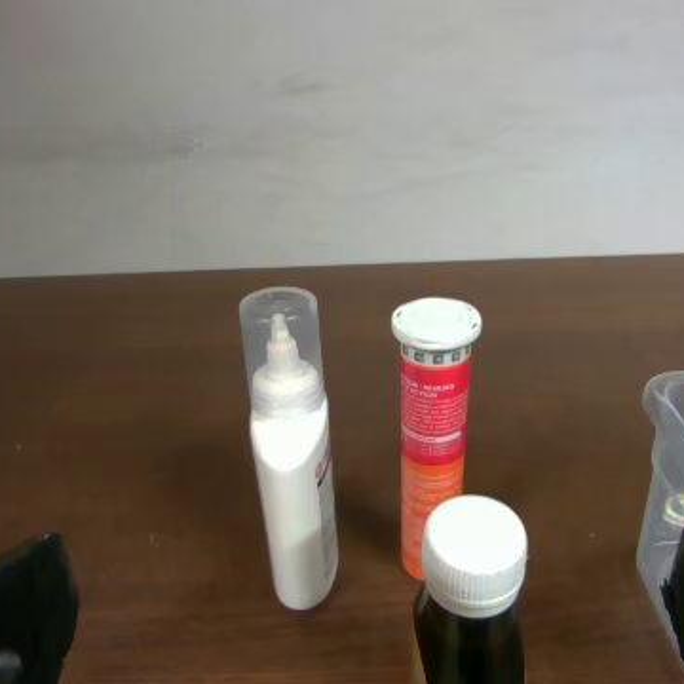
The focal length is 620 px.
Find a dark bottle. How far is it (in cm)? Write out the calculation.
Position in the image: (475, 540)
Edge pixels: (421, 589), (518, 590)
Size in pixels = √((518 − 421)² + (590 − 589)²) = 97 px
Physical size ≈ 2.8 cm
Depth = focal length × physical size / size in pixels = 620 × 2.8 / 97 = 17.9 cm
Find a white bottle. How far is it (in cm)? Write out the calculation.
Position in the image: (289, 418)
Edge pixels: (254, 457), (328, 452)
Size in pixels = √((328 − 254)² + (457 − 452)²) = 74 px
Physical size ≈ 2.9 cm
Depth = focal length × physical size / size in pixels = 620 × 2.9 / 74 = 24.3 cm
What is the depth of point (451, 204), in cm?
59.9
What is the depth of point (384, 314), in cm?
53.8
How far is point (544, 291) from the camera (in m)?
0.565
